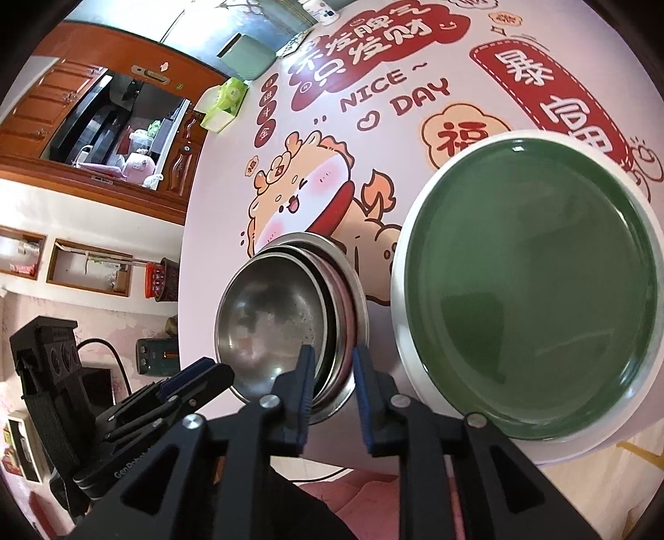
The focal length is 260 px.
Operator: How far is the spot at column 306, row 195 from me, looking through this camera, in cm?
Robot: 27.2
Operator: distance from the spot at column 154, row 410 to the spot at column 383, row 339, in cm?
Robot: 17.2
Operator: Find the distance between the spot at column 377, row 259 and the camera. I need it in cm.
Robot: 20.7
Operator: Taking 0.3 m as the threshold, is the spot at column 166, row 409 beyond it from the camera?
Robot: No
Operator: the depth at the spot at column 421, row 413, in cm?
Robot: 7.0
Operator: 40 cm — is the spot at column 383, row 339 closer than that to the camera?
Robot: Yes
